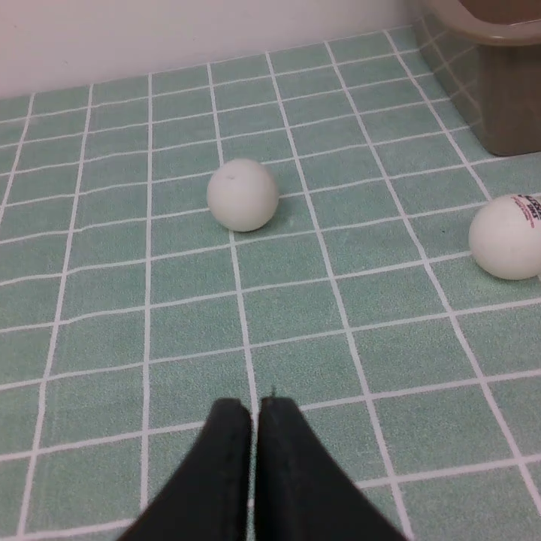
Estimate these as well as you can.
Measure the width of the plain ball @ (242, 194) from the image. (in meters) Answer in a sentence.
To grasp the plain ball @ (242, 194), the gripper must open about 0.040 meters.
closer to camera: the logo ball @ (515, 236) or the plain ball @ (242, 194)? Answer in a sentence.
Between the logo ball @ (515, 236) and the plain ball @ (242, 194), the lens is nearest to the logo ball.
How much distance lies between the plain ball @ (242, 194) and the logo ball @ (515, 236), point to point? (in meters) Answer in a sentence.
The actual distance between the plain ball @ (242, 194) and the logo ball @ (515, 236) is close to 0.138 meters.
